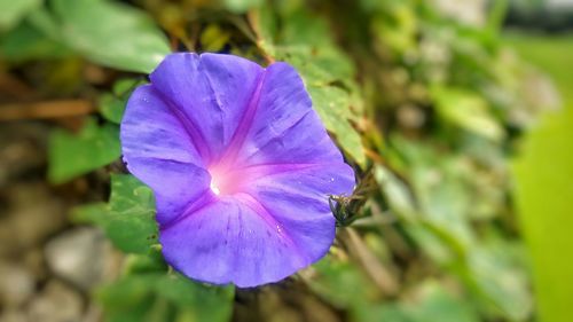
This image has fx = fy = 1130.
Prompt: In the actual world, the green leaf at pixel [315, 70] is how far from the sunlit leaf at pixel [125, 214], in cm?
Response: roughly 9cm

Prompt: Camera-to-sunlit leaf at pixel [125, 214] range, in cm?
Response: Roughly 36cm.

Prompt: The morning glory bloom is how far from the camera, in cm?
Response: The morning glory bloom sits about 36cm away.

Prompt: What's the distance to the green leaf at pixel [315, 70] from the camera position, in cm?
Response: It's about 41cm away.

